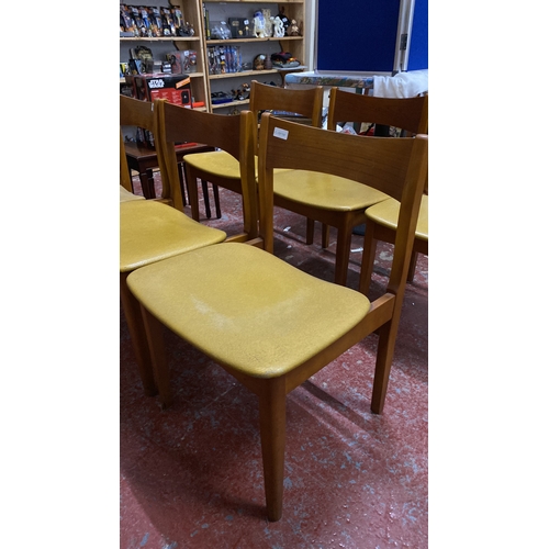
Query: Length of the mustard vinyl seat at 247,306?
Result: 0.450m
